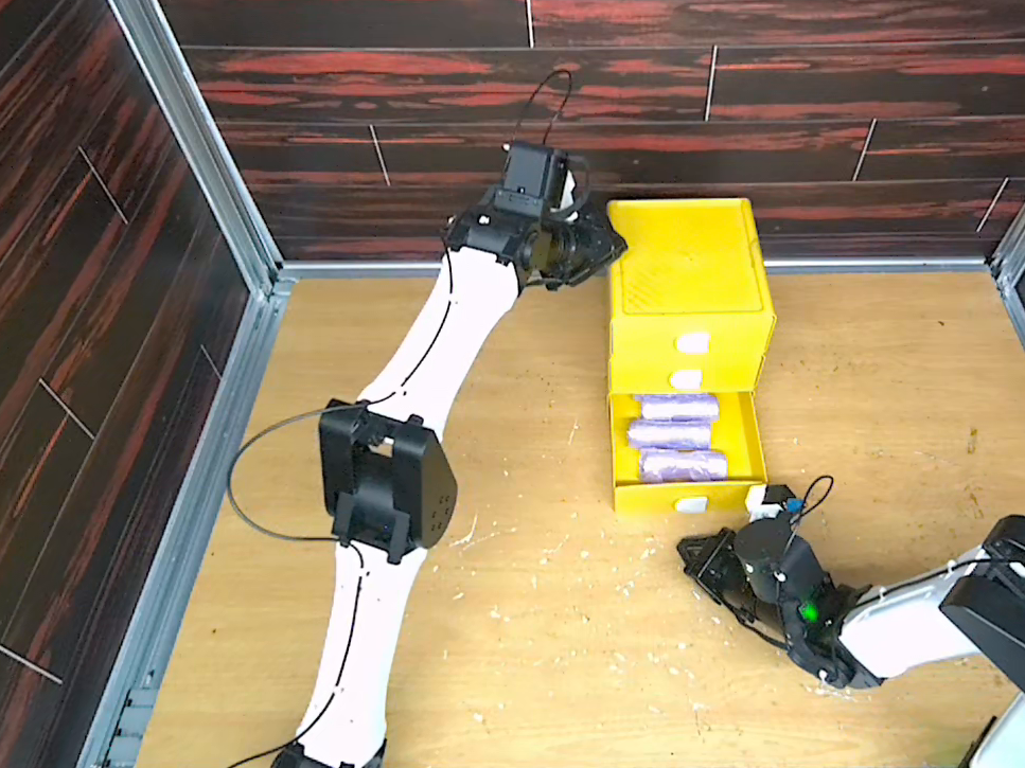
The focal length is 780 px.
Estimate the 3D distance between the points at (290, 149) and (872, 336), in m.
0.880
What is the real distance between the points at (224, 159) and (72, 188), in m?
0.283
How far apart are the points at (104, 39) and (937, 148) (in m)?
1.061
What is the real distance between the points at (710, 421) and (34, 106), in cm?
82.0
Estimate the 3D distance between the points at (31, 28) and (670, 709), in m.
0.951
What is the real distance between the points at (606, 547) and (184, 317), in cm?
64.3
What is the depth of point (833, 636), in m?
0.679
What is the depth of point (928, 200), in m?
1.172
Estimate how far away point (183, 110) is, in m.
1.007
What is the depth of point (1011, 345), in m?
1.140
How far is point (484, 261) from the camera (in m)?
0.689
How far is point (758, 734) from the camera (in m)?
0.811
